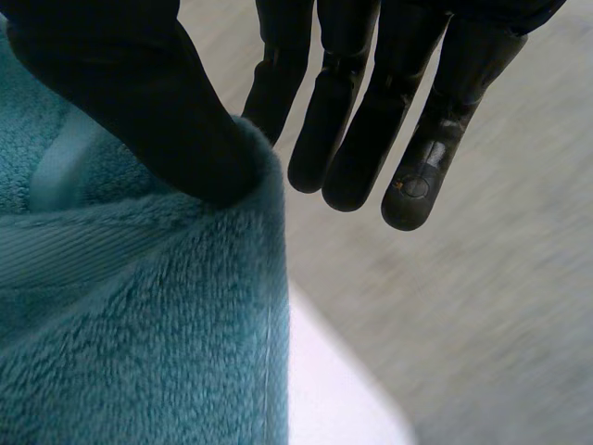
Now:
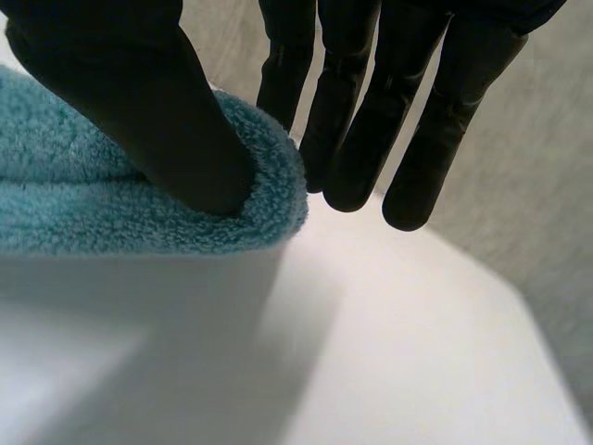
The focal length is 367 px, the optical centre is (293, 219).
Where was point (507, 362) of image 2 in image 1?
out of view
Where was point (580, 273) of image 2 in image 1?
[472, 429]
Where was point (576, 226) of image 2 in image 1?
[478, 385]
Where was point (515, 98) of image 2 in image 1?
[449, 256]
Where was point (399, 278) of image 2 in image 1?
[294, 424]
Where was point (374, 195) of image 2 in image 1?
[305, 303]
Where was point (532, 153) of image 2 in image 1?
[453, 308]
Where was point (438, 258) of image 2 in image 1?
[345, 390]
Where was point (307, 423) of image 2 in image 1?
out of view
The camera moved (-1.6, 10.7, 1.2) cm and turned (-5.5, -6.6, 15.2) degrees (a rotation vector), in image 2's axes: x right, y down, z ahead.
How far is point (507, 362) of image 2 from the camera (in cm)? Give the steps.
Same point in image 1: out of view, so can't triangulate
Depth by eye: about 37.5 cm
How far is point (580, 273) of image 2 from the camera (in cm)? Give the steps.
Same point in image 1: (472, 429)
Lens distortion: small
Corrected for the turn = (472, 429) rotated by (5.5, 6.6, -15.2) degrees = (565, 338)
Shift in y = 338 - 273 = 65 px
Pixels from centre = 338 - 219 = 119 px
Depth = (focal length * move down - pixels from centre * move ahead) / shift = (367 * 10.7 - 119 * 1.2) / 65 = (3926.9 - 142.8) / 65 = 3784.1 / 65 = 58.2 cm
